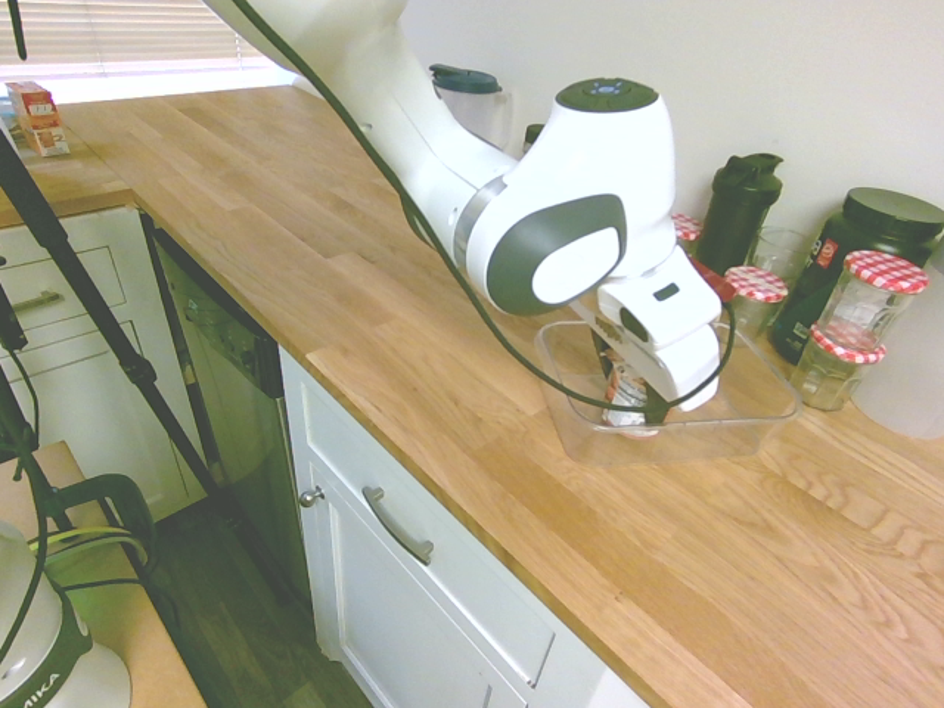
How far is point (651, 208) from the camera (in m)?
0.408
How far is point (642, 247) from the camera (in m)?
0.433
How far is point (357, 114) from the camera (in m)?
0.386
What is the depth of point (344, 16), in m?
0.249
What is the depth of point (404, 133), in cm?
41.0
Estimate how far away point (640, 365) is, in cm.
51.6
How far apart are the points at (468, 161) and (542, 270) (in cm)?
11.5
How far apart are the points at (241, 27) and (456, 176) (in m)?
0.190
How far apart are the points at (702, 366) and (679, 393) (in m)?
0.028
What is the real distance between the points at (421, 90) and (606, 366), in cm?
34.8
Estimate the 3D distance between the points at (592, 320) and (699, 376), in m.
0.138
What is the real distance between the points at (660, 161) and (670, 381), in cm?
17.2
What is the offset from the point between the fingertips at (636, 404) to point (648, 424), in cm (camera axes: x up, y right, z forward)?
-1.6, 0.2, -3.6
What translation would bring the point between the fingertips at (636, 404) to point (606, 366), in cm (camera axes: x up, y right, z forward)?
4.2, -3.4, -0.7
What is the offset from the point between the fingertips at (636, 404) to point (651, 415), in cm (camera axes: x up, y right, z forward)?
-0.5, -0.1, -5.6
